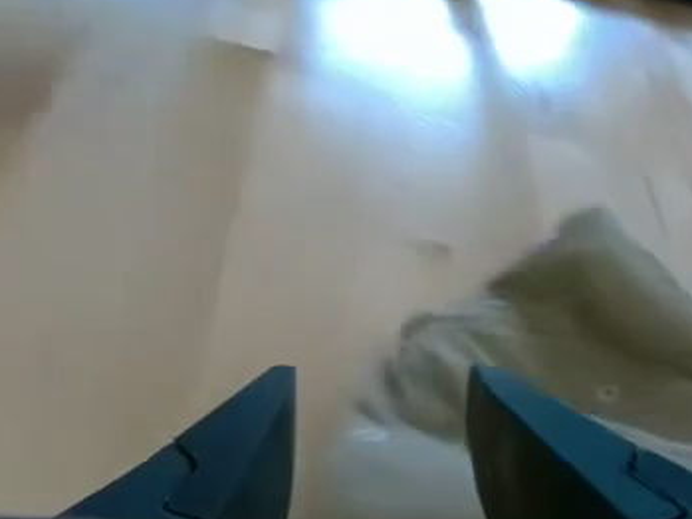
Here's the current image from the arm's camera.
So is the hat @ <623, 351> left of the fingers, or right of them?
To grasp the hat @ <623, 351>, the jaws have to slide right.
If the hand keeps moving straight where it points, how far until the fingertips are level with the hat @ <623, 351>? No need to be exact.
The along-axis distance from the fingertips to the hat @ <623, 351> works out to 12 centimetres.
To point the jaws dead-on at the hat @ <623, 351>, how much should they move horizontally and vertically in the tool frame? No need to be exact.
The alignment correction needed for the hat @ <623, 351> in the gripper's frame is 11 centimetres to the right and 5 centimetres down.
